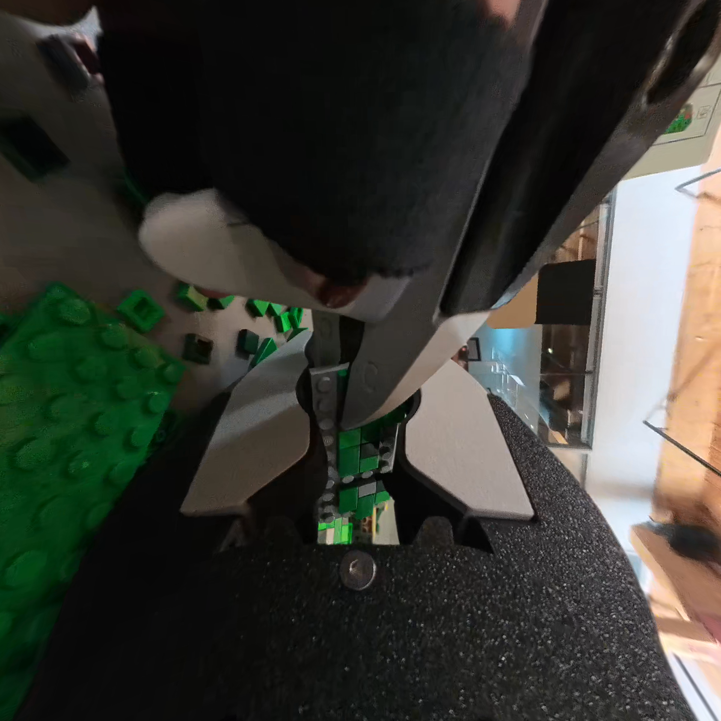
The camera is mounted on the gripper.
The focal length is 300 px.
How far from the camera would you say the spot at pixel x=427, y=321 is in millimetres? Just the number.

60

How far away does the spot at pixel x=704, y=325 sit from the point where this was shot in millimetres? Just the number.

3003

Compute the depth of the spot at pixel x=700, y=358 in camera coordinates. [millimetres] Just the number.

3069

